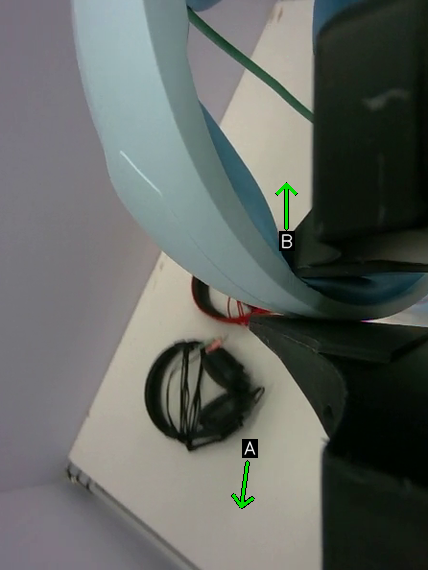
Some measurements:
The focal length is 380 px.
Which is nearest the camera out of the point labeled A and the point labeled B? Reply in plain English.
Comparing the point labeled A and the point labeled B, the smaller distance from the camera belongs to the point labeled A.
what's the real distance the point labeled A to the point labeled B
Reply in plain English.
The direct distance between the point labeled A and the point labeled B works out to 21.9in.
